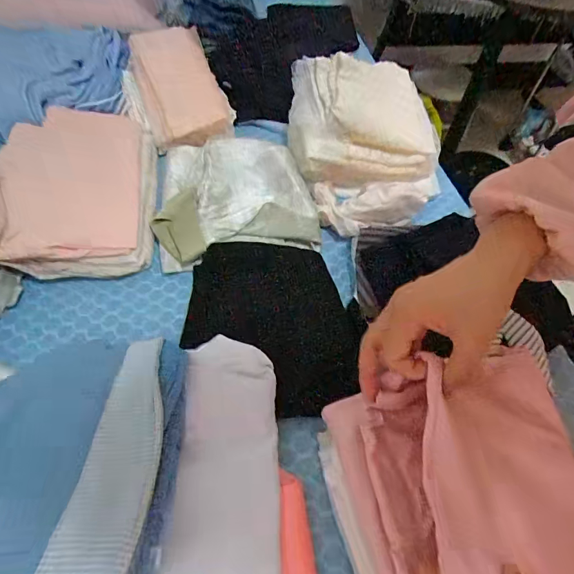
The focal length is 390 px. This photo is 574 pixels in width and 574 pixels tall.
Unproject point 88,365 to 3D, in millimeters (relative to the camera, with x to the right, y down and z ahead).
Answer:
(-216, 85, 423)

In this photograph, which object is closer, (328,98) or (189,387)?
(189,387)

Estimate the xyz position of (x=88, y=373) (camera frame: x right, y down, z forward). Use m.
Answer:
(-0.213, 0.093, 0.417)

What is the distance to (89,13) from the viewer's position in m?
0.813

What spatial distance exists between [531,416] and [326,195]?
0.376 m

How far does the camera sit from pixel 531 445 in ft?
1.090

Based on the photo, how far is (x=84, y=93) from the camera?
649 mm

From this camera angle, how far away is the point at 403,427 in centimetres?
33.5

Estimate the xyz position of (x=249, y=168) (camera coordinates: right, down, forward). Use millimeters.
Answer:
(-59, -186, 608)

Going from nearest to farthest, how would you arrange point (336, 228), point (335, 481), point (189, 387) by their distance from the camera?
point (335, 481), point (189, 387), point (336, 228)

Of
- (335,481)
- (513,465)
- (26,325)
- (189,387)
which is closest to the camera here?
(513,465)

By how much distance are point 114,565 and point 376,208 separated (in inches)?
18.73

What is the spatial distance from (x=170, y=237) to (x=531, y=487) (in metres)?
0.465

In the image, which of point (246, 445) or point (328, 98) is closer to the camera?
point (246, 445)

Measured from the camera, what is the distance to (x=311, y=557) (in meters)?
0.345

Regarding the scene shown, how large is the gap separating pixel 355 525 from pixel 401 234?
0.339 meters

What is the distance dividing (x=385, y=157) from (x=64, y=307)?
1.571ft

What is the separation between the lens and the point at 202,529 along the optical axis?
334mm

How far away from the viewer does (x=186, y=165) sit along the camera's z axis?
1.984 ft

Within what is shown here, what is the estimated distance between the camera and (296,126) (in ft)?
1.959

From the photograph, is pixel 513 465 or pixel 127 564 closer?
pixel 127 564

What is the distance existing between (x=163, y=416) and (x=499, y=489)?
0.286 meters

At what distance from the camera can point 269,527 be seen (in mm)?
338
